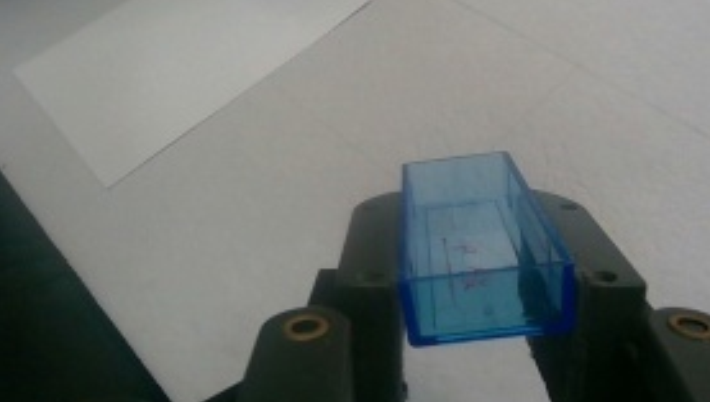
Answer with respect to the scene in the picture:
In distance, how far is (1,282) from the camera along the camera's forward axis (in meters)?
0.228

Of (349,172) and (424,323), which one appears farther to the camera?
(349,172)

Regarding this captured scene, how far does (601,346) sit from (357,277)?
0.035 metres

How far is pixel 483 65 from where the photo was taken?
237mm

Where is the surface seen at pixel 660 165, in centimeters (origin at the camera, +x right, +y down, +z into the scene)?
(11.3, -1.3, 19.5)

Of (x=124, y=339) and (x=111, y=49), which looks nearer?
(x=124, y=339)

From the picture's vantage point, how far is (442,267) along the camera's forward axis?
8.0 centimetres

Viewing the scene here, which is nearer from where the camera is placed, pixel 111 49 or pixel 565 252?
pixel 565 252

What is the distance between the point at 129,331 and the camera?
203mm

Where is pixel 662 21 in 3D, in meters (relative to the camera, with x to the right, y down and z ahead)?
(0.135, -0.079, 0.232)

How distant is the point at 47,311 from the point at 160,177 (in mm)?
64

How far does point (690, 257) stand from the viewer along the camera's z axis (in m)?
0.174

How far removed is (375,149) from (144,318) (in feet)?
0.343

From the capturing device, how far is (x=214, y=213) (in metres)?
0.222

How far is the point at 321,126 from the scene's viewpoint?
0.772ft

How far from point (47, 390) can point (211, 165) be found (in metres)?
0.098

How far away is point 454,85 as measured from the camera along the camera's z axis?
0.766ft

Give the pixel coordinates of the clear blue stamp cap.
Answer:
[483, 249]
